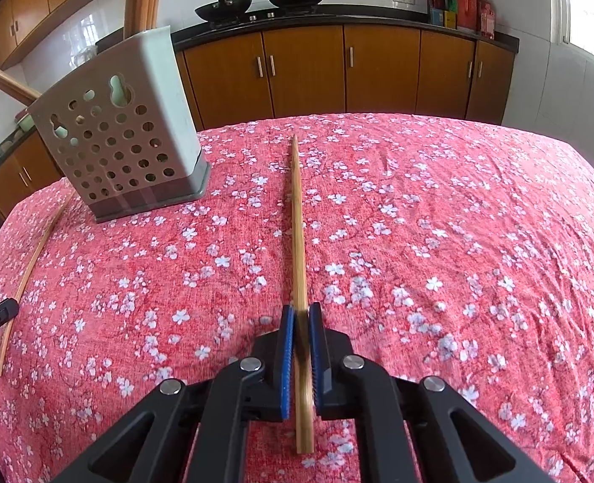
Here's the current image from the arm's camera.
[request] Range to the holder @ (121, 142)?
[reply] 15.7 cm
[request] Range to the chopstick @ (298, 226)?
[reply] 16.7 cm
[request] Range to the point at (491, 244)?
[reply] 14.7 cm
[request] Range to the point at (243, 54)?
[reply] 98.1 cm
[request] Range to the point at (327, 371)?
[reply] 7.4 cm
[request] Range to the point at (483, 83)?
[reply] 106.9 cm
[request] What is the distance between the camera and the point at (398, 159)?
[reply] 22.3 cm
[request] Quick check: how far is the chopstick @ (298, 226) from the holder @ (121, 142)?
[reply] 15.2 cm
